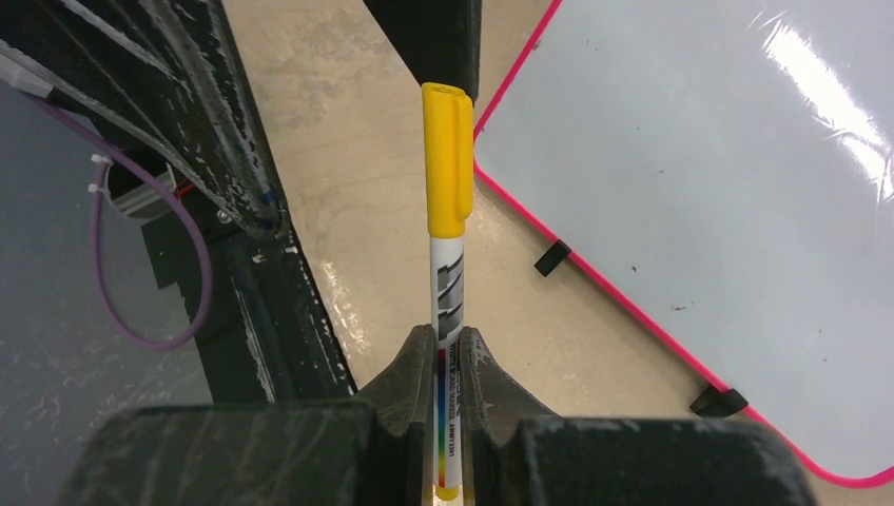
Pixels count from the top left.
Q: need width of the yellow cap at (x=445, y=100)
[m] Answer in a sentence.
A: The real-world width of the yellow cap at (x=445, y=100) is close to 0.013 m.
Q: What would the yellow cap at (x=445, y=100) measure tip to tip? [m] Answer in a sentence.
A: At its longest, the yellow cap at (x=445, y=100) measures roughly 0.040 m.
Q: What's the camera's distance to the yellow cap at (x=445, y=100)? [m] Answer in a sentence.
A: The yellow cap at (x=445, y=100) appears at a camera distance of 0.117 m.
